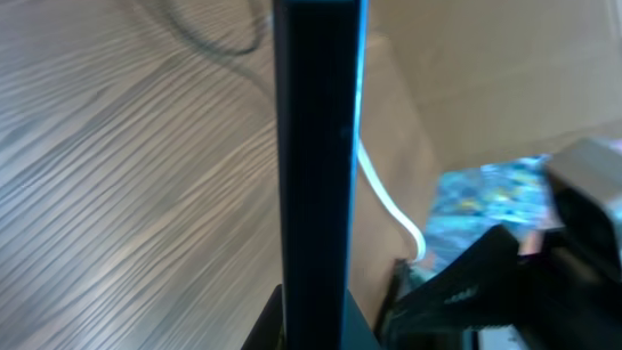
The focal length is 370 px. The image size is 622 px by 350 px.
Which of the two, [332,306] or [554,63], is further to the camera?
[554,63]

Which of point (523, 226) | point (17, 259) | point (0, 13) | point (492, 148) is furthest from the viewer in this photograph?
point (523, 226)

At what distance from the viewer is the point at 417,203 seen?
831mm

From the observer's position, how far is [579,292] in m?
0.168

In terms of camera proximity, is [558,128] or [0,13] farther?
[558,128]

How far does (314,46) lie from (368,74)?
75.1 centimetres

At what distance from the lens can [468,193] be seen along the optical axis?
1037mm

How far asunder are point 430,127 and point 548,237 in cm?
80.1

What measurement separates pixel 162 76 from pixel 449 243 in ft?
3.346

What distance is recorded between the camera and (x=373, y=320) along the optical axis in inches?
23.59

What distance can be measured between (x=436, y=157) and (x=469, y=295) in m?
0.838

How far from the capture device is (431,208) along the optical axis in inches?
35.27

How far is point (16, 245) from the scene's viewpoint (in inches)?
10.26

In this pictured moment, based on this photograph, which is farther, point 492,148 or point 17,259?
point 492,148

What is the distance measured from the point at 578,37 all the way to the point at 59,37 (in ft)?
2.887

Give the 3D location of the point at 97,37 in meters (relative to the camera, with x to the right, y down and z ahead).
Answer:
(-0.192, -0.124, 0.334)

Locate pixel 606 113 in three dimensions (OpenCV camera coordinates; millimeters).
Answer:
(644, -134, 787)

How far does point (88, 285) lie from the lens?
11.44 inches

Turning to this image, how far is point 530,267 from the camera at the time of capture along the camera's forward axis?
8.08 inches

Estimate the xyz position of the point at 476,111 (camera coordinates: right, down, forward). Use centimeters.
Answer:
(40.3, -15.6, 89.3)

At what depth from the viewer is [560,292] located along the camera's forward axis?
180 mm

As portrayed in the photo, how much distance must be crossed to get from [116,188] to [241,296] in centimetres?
17.2

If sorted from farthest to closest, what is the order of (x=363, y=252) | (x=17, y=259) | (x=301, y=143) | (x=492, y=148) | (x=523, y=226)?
(x=523, y=226) > (x=492, y=148) > (x=363, y=252) > (x=17, y=259) > (x=301, y=143)
